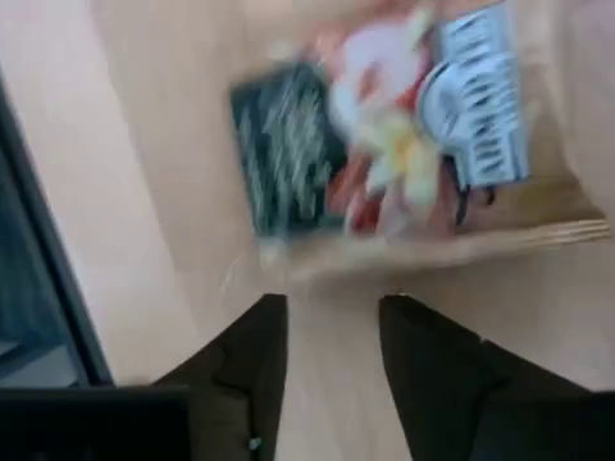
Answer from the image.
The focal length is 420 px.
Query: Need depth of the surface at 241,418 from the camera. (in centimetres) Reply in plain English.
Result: From the lens, the surface at 241,418 is about 5.3 cm away.
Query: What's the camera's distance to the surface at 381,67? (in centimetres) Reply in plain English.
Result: Seen from the camera, the surface at 381,67 lies at a depth of 8.9 cm.
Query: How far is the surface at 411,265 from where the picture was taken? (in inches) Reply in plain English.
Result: The surface at 411,265 is at a depth of 4.0 in.
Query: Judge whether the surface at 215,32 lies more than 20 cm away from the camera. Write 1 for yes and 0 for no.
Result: 0
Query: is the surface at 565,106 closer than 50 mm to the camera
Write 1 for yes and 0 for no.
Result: 0
